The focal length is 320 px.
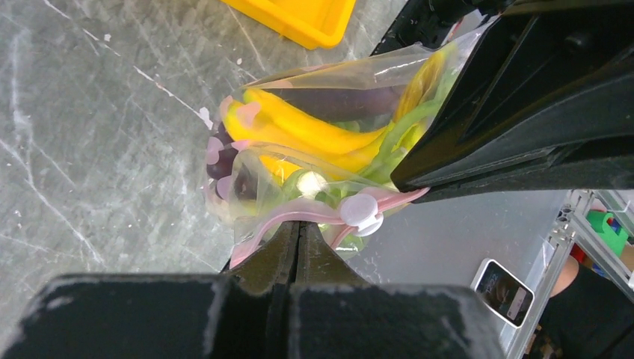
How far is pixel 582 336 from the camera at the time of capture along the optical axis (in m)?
0.81

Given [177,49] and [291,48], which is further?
[291,48]

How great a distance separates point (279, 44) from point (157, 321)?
1.427 feet

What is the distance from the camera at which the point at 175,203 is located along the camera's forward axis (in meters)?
0.38

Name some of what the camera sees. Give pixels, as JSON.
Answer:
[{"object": "zip-top bag", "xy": [247, 187]}]

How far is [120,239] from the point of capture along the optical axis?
360 millimetres

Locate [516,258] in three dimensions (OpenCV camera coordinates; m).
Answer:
(0.378, 0.145, 0.602)

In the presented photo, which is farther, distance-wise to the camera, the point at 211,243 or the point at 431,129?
the point at 211,243

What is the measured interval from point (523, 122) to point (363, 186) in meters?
0.07

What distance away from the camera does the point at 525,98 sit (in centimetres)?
10.8

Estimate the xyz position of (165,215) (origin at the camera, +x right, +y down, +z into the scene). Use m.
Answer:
(-0.177, 0.040, 0.377)

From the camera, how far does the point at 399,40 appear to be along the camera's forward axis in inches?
19.00

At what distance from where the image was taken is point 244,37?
403mm

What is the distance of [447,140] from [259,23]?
0.36 metres

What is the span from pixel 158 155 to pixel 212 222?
3.98 inches

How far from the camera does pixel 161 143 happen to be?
1.222 feet

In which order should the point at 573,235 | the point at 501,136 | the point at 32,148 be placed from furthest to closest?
the point at 573,235 > the point at 32,148 > the point at 501,136

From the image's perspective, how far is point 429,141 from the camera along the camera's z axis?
13.8 centimetres
